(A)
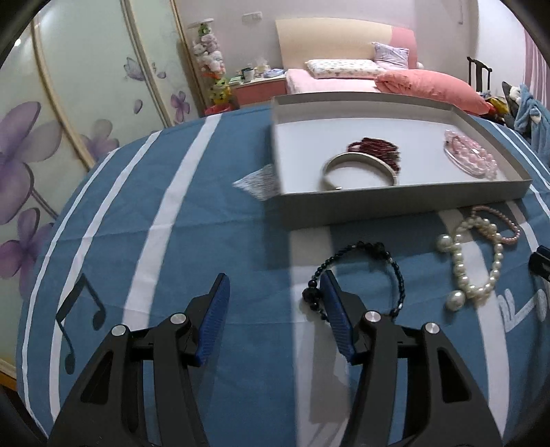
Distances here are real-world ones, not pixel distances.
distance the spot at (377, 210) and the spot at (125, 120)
approximately 126.3 cm

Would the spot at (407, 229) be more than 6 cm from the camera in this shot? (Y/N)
Y

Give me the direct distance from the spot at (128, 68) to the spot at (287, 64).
approximately 144.7 cm

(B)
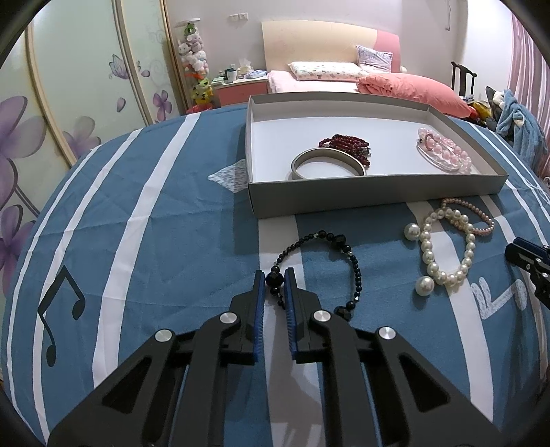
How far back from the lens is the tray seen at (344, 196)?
approximately 14.8 cm

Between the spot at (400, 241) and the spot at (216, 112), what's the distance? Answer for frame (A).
approximately 193.2 cm

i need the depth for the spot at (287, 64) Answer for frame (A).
approximately 162.5 cm

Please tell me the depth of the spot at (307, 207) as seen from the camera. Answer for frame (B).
approximately 15.5 cm

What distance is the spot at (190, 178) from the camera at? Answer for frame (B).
approximately 20.4 cm

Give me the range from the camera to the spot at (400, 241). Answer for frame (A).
approximately 13.4 cm

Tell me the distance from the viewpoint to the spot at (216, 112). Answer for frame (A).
approximately 166.7 cm

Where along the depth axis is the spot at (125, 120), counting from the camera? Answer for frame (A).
approximately 84.7 cm

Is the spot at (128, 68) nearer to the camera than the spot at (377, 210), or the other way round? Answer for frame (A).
the spot at (377, 210)

